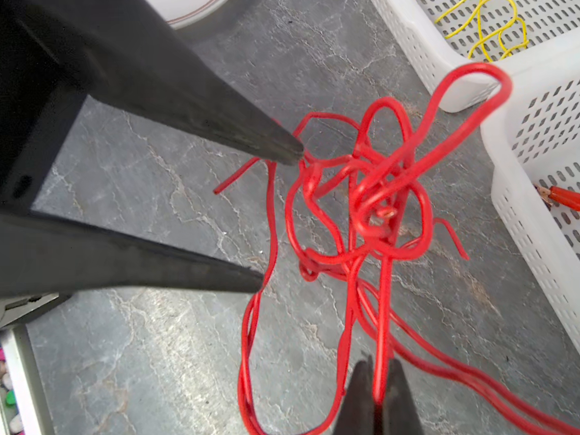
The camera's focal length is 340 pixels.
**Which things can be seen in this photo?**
Tangled red cable, black gripper fingers, white baskets, yellow wire, grey surface

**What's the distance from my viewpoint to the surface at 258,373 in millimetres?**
269 mm

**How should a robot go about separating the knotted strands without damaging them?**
Loosen loops gently, don't yank

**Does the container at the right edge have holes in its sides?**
Yes, it does

